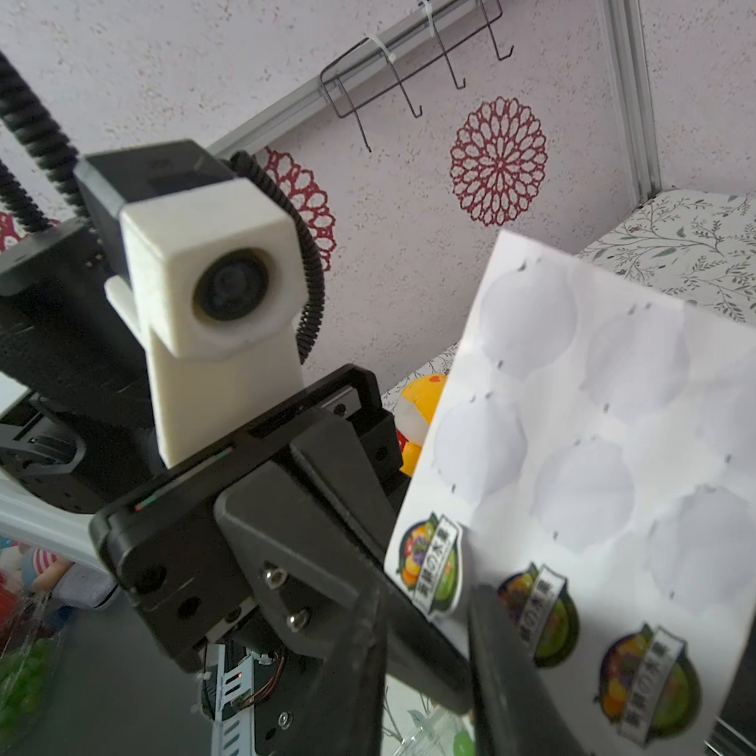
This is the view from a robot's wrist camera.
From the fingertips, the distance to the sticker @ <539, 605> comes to 0.024 meters.
